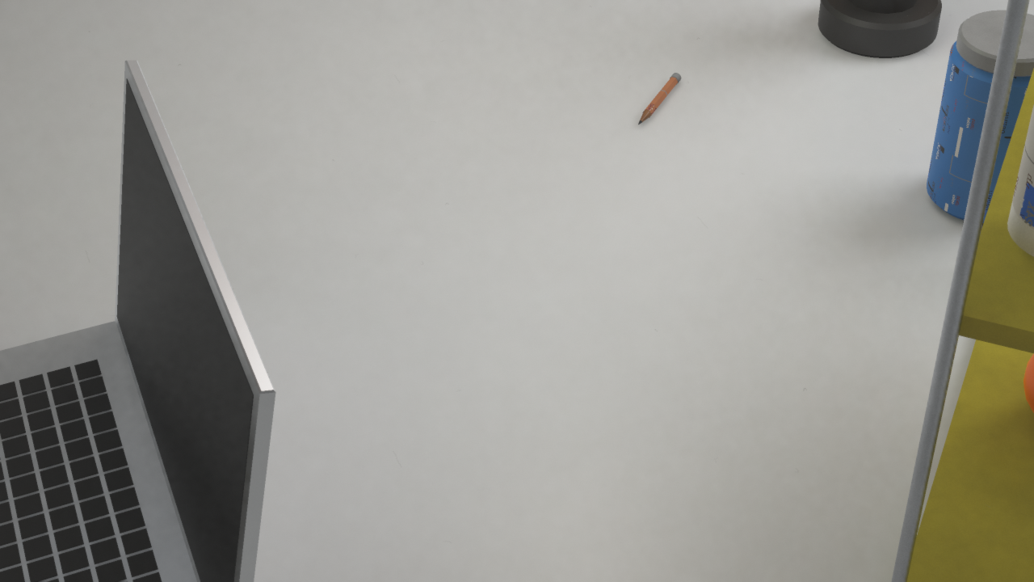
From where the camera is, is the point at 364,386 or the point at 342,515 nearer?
the point at 342,515

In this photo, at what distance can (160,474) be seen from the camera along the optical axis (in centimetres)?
98.6

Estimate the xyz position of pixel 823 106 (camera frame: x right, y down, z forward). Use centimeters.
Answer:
(26.6, -16.0, 132.8)

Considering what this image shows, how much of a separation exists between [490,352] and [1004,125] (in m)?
0.414

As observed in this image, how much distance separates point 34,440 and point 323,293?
0.239m

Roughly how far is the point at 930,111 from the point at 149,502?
0.741 meters

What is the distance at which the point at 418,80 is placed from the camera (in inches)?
54.17

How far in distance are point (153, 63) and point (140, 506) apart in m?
0.571

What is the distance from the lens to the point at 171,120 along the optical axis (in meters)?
1.333

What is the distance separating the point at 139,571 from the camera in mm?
922

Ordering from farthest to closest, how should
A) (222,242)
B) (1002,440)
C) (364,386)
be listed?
(222,242) → (364,386) → (1002,440)

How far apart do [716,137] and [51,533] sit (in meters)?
0.638

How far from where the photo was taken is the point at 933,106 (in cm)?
132.4

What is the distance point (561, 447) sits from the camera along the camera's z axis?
101.3cm

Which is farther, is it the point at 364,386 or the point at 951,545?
the point at 364,386

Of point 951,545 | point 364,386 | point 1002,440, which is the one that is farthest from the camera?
point 364,386

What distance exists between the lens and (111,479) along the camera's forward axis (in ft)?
3.221

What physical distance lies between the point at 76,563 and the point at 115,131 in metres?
0.503

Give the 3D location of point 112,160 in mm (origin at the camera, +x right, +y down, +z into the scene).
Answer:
(-340, -110, 1288)

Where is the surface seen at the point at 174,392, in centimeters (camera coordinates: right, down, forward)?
(-20.7, 6.1, 92.8)

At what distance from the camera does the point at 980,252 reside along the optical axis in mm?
769

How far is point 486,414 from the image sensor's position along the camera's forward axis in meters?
1.039

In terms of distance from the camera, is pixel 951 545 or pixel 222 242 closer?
pixel 951 545
